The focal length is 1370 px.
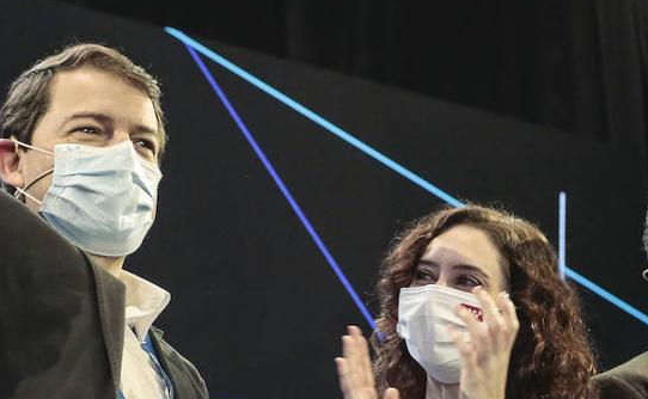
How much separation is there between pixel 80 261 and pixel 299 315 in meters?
2.68

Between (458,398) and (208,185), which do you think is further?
(208,185)

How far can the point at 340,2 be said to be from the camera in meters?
5.26

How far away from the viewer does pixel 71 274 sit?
1.85 metres

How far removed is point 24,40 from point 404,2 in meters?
1.72

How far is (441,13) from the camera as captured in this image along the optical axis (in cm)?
553

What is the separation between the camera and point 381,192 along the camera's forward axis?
4880 mm

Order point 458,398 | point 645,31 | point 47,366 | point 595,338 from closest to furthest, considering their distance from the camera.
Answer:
point 47,366 → point 458,398 → point 595,338 → point 645,31

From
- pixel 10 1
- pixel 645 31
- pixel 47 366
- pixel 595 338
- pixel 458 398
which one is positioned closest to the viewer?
pixel 47 366

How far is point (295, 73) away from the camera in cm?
485

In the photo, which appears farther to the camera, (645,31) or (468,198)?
(645,31)

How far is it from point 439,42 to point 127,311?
3.63 metres

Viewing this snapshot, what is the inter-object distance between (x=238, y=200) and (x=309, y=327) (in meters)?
0.48

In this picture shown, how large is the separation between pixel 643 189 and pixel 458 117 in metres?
0.93

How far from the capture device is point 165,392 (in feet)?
6.72

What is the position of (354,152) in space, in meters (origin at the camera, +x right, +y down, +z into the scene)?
(0.11, -0.17, 4.87)

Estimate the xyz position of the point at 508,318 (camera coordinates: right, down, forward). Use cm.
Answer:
(26, 17, 191)

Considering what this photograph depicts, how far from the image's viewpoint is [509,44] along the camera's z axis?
18.6 ft

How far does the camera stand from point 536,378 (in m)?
2.28

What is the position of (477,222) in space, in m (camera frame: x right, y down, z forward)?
(0.28, 0.04, 2.45)

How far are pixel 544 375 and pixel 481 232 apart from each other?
0.96 ft

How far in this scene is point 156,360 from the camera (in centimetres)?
211

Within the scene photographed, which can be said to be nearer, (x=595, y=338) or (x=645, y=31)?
(x=595, y=338)
